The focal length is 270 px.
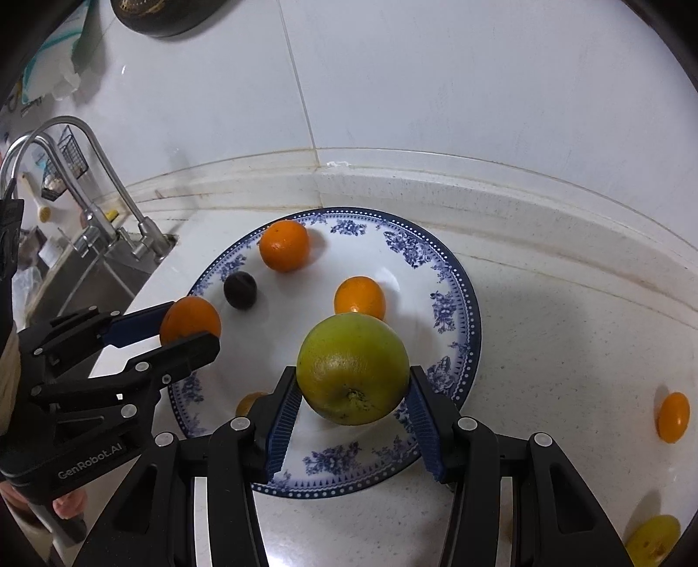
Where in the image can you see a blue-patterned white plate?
[454,278]

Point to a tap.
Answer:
[107,163]

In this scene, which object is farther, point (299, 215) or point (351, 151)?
point (299, 215)

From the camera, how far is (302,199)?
0.829 feet

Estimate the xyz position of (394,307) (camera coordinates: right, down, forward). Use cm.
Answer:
(2.7, 0.5, 17.2)

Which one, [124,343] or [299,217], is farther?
[299,217]

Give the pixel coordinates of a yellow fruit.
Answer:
(652, 537)

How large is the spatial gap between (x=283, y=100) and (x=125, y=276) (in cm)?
33.3

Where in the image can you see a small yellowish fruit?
[250, 402]

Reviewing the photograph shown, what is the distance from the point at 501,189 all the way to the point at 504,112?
0.205 ft

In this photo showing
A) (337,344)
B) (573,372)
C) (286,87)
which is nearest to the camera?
(337,344)

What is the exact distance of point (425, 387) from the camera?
0.326 feet

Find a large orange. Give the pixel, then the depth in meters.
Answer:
(190, 318), 0.135 meters

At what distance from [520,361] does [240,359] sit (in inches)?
7.14

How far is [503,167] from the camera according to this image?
6.47 inches

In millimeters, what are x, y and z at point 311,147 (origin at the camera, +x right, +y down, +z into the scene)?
(-39, -139, 217)

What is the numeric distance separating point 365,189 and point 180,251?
22.5cm

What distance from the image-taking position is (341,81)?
155mm

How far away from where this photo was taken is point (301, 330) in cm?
17.5

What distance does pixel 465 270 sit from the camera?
0.616 ft

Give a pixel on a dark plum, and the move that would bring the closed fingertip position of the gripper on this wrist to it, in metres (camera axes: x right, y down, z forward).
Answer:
[240, 290], offset (-0.083, -0.043, 0.053)

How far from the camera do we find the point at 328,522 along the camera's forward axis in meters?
0.10

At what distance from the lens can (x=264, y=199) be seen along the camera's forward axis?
27.1 cm
